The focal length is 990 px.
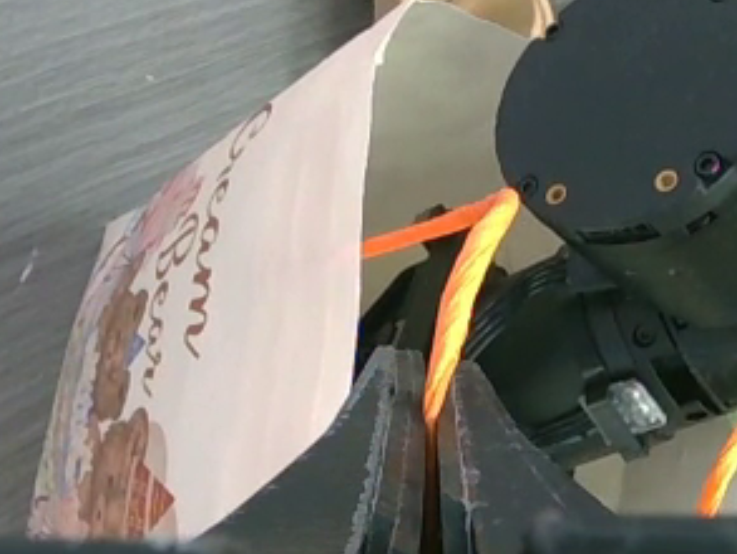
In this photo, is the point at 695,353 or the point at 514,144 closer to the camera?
the point at 514,144

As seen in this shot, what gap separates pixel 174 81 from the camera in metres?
0.491

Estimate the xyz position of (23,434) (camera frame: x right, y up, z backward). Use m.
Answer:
(-0.144, -0.066, -0.427)

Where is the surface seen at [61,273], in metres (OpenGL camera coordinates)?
(-0.135, 0.002, -0.448)

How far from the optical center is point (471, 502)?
0.284 feet

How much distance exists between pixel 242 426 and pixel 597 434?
4.01 inches

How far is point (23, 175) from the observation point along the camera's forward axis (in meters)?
0.446

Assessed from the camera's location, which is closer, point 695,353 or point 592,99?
point 592,99

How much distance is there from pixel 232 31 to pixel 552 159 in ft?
1.186

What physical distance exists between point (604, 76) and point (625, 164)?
2.0 centimetres

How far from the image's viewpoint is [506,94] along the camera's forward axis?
0.196 metres

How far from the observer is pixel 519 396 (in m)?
0.255

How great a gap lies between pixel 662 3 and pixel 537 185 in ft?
0.135

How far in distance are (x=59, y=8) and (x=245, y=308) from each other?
31.1 centimetres

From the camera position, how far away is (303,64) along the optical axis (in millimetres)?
532

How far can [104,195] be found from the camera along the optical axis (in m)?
0.463

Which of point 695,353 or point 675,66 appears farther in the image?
point 695,353

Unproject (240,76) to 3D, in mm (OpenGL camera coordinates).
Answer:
(-65, 103, -510)

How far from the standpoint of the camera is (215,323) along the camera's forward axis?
0.220m

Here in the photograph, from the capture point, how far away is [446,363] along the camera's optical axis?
13.2 cm

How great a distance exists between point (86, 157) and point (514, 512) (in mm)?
409
